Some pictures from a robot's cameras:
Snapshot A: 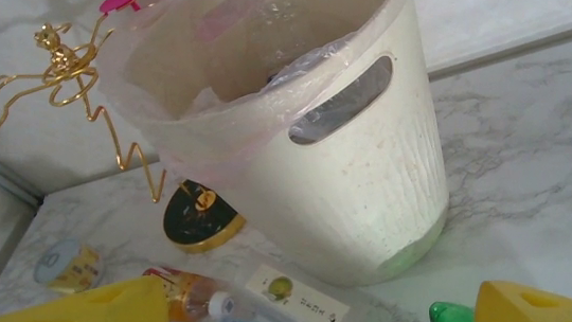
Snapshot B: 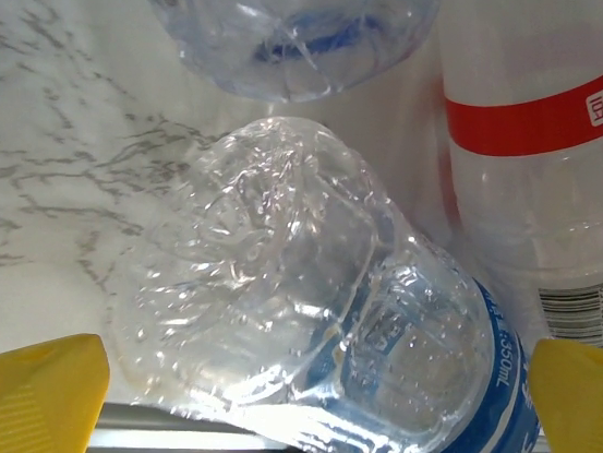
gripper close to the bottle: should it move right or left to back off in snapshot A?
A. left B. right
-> B. right
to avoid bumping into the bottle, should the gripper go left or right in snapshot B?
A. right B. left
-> B. left
